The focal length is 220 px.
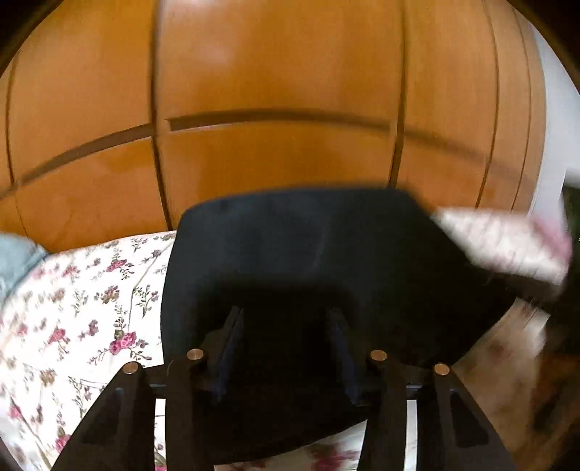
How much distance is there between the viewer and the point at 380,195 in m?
0.205

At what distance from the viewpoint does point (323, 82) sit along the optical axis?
247mm

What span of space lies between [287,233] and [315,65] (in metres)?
0.259

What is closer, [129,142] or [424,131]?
[129,142]

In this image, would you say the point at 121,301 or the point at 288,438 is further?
the point at 121,301

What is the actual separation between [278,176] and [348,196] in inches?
5.95

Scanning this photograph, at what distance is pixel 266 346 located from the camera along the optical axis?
0.379 feet

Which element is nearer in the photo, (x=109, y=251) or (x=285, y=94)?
(x=109, y=251)

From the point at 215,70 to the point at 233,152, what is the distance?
12.5cm

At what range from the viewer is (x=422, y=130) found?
316mm

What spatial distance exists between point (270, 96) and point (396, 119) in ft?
0.715

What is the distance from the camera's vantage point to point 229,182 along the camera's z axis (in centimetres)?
30.7

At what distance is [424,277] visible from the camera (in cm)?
15.0

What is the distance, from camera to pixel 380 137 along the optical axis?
313 millimetres

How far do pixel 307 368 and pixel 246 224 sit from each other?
11.8 centimetres

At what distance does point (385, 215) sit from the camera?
0.189 meters

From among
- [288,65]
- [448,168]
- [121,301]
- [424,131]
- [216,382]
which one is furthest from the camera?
[448,168]

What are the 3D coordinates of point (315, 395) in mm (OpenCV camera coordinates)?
(15, 72, 95)

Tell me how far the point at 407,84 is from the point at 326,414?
452mm

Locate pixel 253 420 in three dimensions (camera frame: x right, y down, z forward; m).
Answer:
(-0.015, 0.079, 0.083)

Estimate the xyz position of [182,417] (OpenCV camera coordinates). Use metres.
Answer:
(-0.028, 0.045, 0.043)

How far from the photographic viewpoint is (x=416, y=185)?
38.3cm

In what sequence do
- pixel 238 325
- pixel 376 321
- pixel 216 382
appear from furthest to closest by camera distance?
1. pixel 376 321
2. pixel 238 325
3. pixel 216 382
